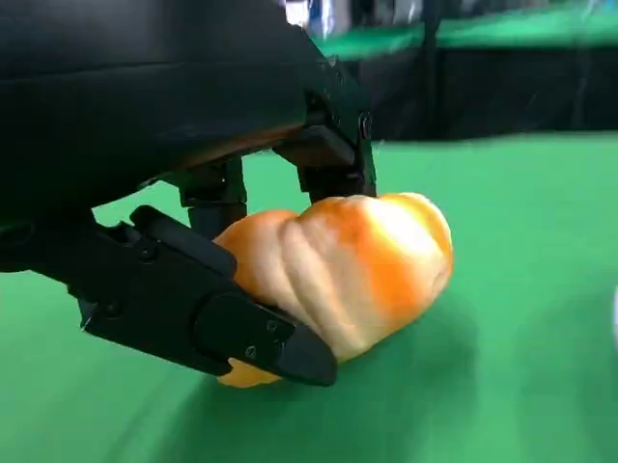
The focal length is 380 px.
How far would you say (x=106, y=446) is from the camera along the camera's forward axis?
142 mm

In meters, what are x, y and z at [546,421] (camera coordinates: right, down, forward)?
(0.075, 0.061, 0.122)

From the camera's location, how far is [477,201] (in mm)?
277

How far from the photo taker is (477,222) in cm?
24.8

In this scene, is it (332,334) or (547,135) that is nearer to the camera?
(332,334)

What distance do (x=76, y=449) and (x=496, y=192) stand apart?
29.1 centimetres

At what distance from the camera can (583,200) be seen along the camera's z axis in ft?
0.822

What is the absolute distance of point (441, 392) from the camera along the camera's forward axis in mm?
139

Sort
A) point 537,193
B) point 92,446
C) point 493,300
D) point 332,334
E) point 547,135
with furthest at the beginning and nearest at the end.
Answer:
point 547,135, point 537,193, point 493,300, point 92,446, point 332,334

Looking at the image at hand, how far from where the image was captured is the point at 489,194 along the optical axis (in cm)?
28.4

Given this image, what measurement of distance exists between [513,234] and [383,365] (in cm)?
12.8

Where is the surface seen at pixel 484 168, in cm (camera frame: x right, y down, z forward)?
(14.9, -5.7, 33.1)

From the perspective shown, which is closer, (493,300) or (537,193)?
(493,300)

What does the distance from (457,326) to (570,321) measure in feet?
0.150

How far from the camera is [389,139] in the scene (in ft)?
2.239

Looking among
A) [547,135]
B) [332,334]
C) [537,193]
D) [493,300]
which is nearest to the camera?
[332,334]

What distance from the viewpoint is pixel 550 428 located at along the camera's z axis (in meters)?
0.119

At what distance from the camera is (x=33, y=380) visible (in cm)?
18.3

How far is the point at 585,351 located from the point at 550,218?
0.117m

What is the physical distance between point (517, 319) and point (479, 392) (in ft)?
0.150

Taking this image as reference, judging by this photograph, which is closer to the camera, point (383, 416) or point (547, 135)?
point (383, 416)

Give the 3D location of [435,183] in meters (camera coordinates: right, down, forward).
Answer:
(0.101, -0.041, 0.318)

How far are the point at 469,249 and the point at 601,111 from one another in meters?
0.535
